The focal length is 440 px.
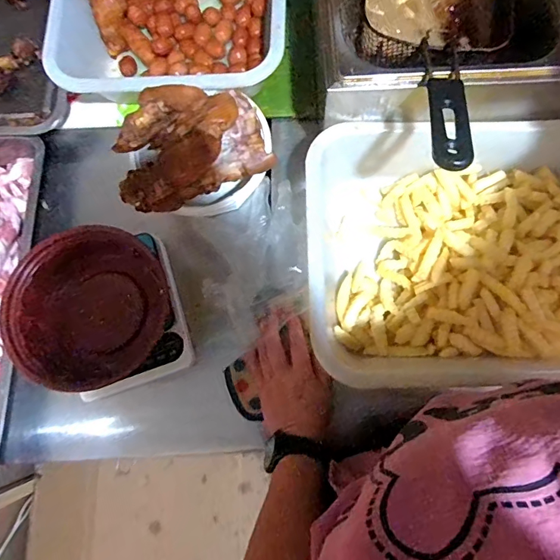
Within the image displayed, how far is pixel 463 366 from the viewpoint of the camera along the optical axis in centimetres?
47.1

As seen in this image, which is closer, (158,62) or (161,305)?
(161,305)

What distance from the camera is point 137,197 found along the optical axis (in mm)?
484

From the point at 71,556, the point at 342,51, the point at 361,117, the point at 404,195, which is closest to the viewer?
the point at 342,51

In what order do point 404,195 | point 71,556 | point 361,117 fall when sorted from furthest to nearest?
point 71,556 → point 404,195 → point 361,117

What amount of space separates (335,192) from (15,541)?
1122 millimetres

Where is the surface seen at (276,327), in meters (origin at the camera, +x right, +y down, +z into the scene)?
(-0.003, 0.055, 0.522)

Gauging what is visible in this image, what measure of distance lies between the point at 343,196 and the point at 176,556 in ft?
3.688

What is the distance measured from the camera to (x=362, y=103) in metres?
0.495

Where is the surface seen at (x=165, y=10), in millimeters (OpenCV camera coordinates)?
(-163, -384, 604)

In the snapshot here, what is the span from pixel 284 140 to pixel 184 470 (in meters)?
1.012

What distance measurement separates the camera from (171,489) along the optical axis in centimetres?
126.1

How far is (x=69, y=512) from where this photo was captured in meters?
1.191

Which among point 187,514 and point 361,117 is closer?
point 361,117

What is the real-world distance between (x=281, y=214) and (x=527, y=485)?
1.291ft

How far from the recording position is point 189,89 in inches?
19.82

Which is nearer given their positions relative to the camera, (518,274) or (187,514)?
(518,274)

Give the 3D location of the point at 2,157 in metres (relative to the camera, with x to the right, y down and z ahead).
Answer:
(-0.369, -0.165, 0.595)

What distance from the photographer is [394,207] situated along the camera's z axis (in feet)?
1.869

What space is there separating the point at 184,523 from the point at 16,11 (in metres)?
1.222

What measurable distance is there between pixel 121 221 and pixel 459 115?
0.512 meters

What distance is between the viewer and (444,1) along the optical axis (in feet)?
1.764

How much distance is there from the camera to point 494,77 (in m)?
0.442
